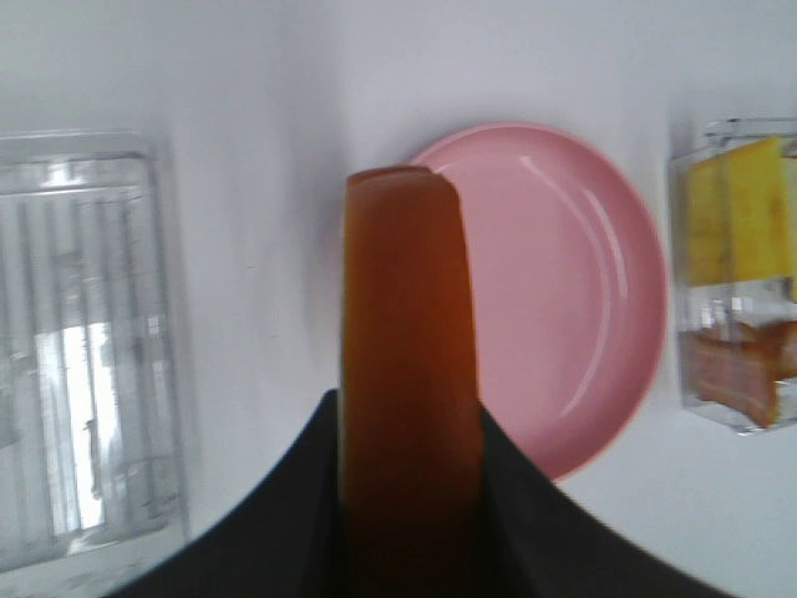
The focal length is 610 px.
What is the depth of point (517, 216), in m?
0.380
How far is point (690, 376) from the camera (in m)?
0.423
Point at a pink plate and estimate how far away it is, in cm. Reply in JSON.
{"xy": [563, 243], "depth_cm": 39.3}
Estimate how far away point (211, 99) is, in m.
0.325
